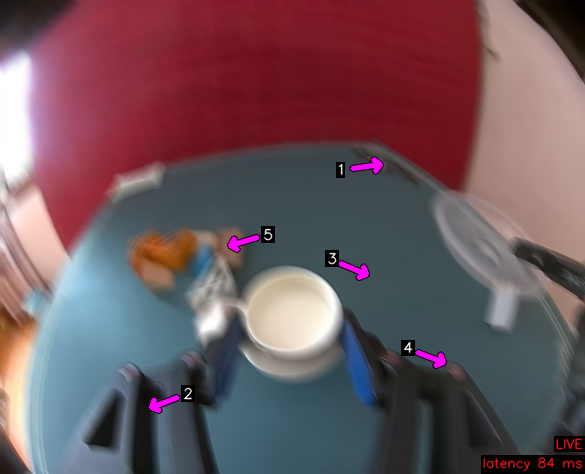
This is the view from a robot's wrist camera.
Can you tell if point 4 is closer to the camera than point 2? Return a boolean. false
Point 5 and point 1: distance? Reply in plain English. Roughly 38.3 cm.
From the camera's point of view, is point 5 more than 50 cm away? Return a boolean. false
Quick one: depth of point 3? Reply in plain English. It's 23.0 cm away.
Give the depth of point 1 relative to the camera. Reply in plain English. 44.7 cm or so.
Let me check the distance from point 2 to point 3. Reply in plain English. Approximately 21.9 cm.
